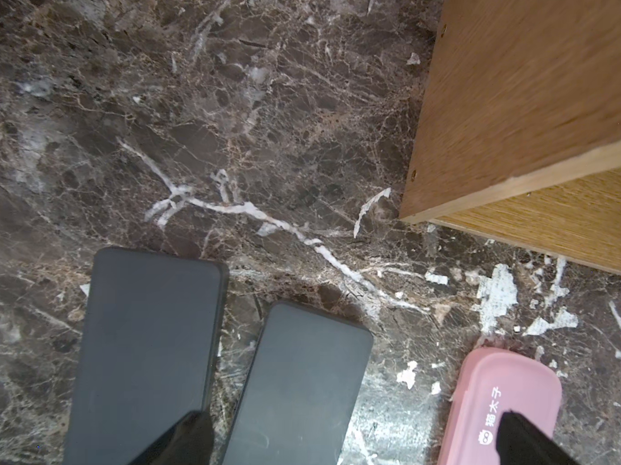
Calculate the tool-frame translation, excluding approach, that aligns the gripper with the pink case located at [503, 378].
To center the pink case located at [503, 378] on the tool axis, the gripper moves 10.5 cm right and 8.0 cm down.
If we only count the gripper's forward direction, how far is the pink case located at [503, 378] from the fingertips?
9.2 cm or so.
